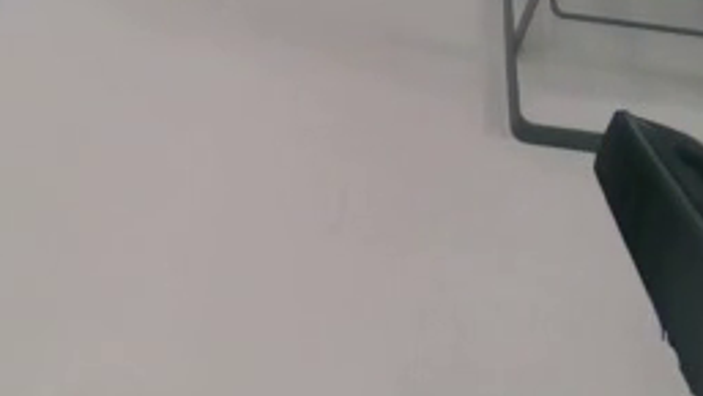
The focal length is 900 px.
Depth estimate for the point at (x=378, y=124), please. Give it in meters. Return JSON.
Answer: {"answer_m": 0.398}
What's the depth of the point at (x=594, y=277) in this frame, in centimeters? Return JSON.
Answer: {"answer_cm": 36.0}
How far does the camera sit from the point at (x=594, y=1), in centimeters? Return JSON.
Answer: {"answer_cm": 47.7}
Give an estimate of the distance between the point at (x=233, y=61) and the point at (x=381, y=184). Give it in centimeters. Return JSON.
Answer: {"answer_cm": 9.6}
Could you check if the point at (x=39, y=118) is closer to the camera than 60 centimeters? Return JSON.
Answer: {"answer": true}
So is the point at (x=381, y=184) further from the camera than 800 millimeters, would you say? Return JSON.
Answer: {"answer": false}
